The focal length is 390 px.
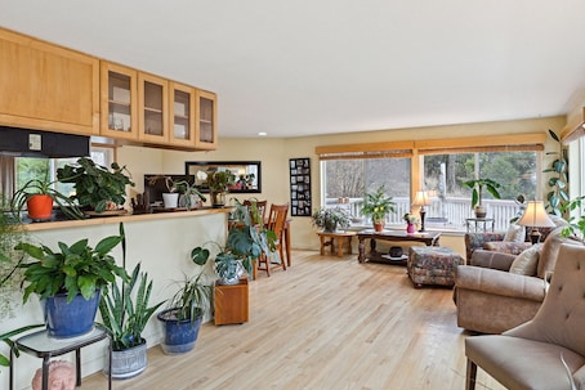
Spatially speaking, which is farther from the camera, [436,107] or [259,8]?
[436,107]

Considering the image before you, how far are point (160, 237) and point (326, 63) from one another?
193cm

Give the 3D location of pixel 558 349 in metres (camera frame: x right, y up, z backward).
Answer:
(1.32, -0.76, -1.94)

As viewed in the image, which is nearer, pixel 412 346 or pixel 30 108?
pixel 30 108

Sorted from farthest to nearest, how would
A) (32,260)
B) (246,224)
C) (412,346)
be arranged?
(246,224)
(412,346)
(32,260)

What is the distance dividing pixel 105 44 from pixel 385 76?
217 centimetres

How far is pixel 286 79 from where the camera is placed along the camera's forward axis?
3380 millimetres

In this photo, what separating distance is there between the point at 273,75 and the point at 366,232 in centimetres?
362

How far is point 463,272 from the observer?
3.25 metres

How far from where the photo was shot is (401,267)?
589 cm

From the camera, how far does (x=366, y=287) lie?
476cm

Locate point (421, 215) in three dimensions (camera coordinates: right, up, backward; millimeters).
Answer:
(2009, -312, -5990)

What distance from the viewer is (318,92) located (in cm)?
383

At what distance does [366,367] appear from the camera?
275 centimetres

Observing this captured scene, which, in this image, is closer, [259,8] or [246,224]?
[259,8]

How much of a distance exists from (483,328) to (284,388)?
69.8 inches

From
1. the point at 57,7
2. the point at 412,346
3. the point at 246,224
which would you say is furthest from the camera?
the point at 246,224

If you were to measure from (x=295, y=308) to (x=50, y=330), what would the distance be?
7.64 feet

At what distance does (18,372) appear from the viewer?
2361 millimetres

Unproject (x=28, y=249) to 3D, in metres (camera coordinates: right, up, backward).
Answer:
(-1.38, -0.28, -2.06)

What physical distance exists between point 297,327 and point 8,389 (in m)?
2.06

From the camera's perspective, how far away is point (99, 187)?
108 inches

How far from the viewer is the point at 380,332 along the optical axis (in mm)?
3367
